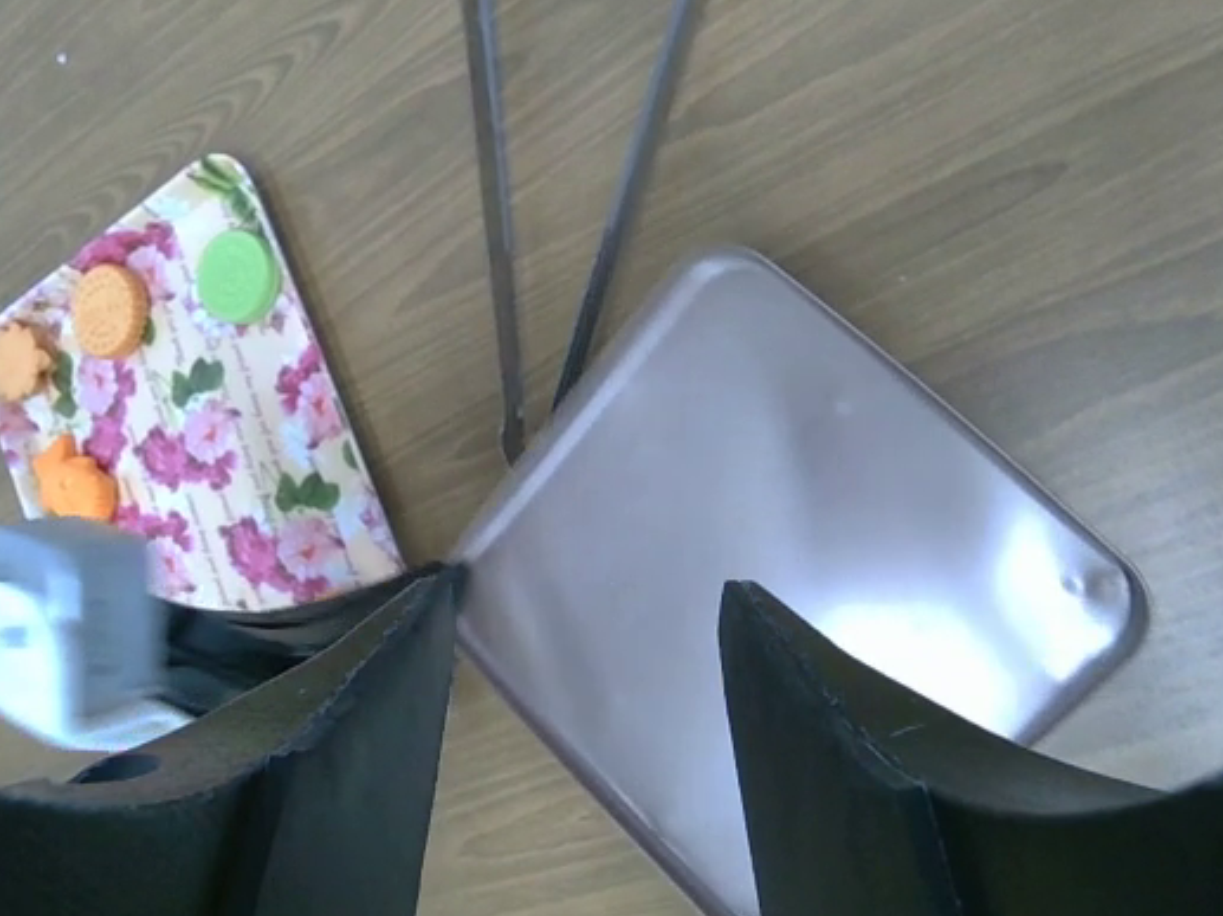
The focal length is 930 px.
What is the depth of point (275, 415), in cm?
44.5
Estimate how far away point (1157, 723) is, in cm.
31.6
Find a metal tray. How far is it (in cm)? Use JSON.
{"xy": [743, 436], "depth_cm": 32.5}
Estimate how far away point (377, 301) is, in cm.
42.3
